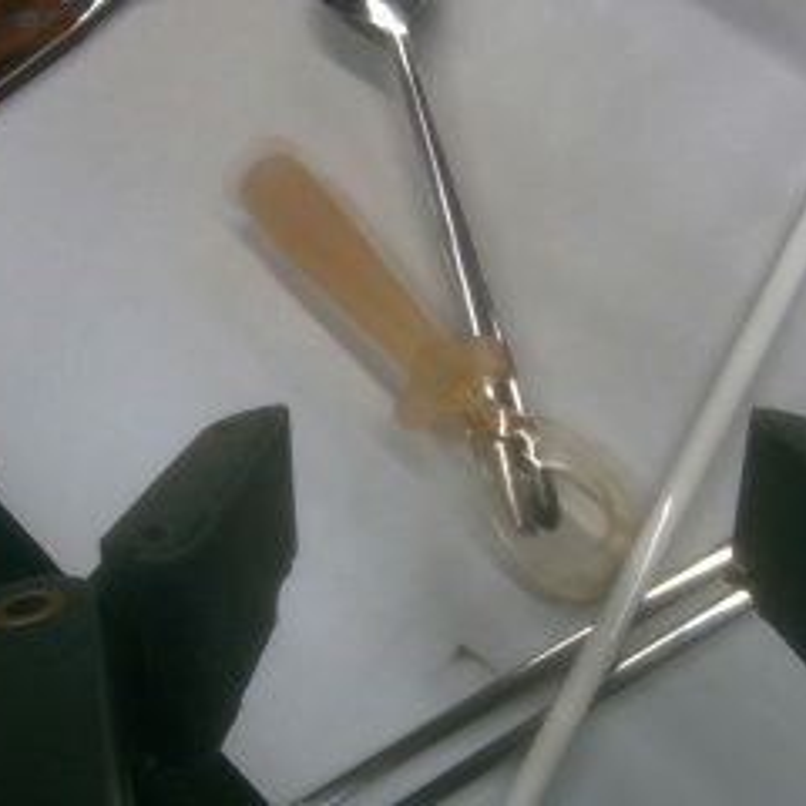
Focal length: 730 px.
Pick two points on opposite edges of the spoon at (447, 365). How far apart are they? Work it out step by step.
Real size ≈ 12.5 cm
Endpoints: (288, 152), (609, 583)
Apparent size = sqrt((609 - 288)^2 + (583 - 152)^2) = 537 px
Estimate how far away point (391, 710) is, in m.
0.143
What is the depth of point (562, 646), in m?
0.146
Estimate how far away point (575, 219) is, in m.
0.182
